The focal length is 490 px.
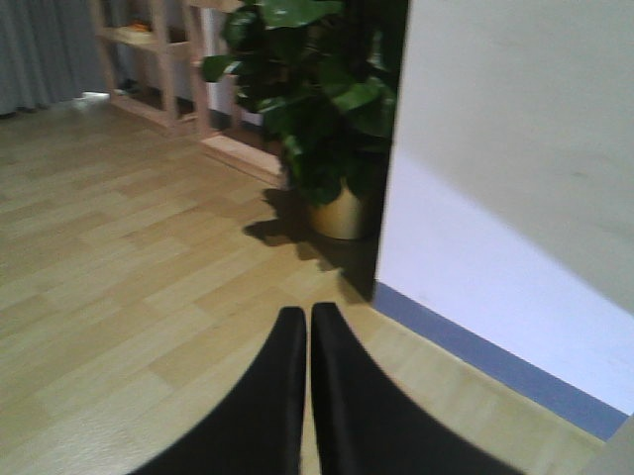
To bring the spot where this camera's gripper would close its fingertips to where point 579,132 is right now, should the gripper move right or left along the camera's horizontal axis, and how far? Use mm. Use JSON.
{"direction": "right", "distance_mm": 545}

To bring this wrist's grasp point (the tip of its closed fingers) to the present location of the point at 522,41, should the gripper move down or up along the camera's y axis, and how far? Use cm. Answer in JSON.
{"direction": "up", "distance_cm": 38.8}

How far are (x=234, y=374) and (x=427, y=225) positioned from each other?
25.46 inches

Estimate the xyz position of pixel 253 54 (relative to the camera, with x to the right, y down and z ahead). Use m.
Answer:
(-0.182, -0.567, 1.703)

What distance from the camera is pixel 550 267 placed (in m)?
1.129

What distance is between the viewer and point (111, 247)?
180.6cm

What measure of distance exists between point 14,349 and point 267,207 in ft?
3.468

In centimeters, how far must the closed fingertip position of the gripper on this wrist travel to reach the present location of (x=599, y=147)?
104.5

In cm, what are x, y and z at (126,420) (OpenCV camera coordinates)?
(-42.4, 47.8, 117.5)

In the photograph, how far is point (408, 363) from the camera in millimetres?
1337

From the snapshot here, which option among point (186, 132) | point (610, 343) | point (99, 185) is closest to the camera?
point (610, 343)

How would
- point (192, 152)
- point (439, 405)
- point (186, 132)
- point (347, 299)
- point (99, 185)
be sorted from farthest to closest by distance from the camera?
point (186, 132), point (192, 152), point (99, 185), point (347, 299), point (439, 405)

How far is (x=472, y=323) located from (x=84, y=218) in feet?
4.987

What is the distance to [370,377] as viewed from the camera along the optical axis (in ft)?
0.279

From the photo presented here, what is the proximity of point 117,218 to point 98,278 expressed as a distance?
0.412 metres

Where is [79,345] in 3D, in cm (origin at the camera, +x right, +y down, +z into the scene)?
(-62.7, 35.4, 137.6)

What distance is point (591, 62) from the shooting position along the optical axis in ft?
3.050

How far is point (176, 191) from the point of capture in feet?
7.264

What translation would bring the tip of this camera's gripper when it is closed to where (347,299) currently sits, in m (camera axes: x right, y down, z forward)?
(0.133, 0.230, 1.456)

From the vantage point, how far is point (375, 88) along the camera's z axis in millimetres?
1381

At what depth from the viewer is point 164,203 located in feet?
6.917

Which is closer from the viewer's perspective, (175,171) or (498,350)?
(498,350)

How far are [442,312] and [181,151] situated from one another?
1726 millimetres

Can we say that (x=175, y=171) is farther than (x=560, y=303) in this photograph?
Yes

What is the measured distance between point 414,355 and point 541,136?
26.34 inches

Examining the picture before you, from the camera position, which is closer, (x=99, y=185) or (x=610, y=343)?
(x=610, y=343)

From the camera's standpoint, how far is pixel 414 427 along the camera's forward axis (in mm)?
69
